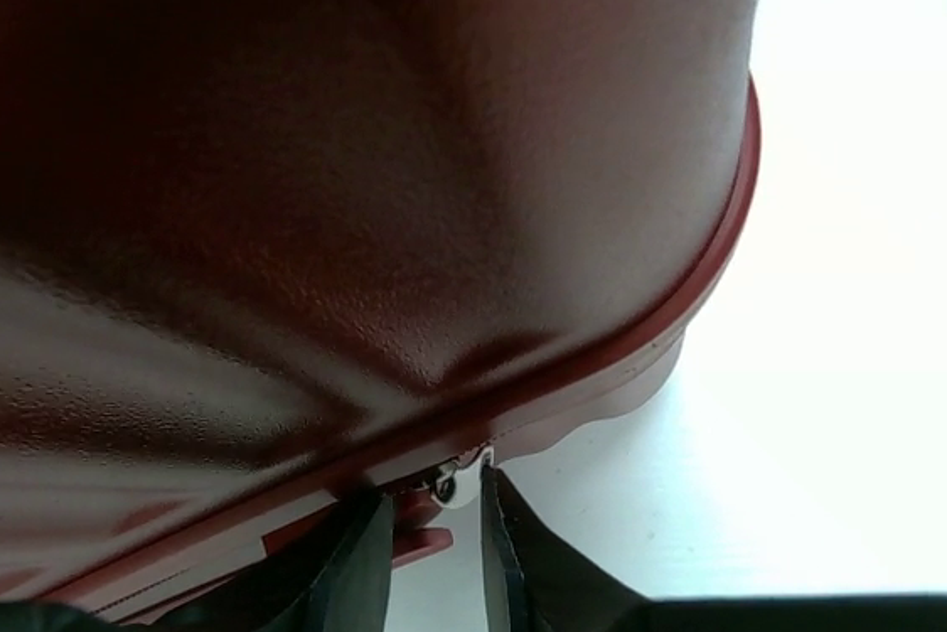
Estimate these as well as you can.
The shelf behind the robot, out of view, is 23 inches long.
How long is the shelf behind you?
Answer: 23 inches
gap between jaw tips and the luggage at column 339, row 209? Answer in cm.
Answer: It's 9.1 centimeters.
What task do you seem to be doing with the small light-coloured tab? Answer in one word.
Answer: Grasping
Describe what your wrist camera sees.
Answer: A large, shiny dark red object with a rounded corner and a raised rim fills much of the view, resting against a bright white surface. Two dark gripper fingers reach in from the bottom edge, near a small light-coloured tab on the object's side.
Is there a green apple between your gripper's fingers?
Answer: No, there is no green apple there.
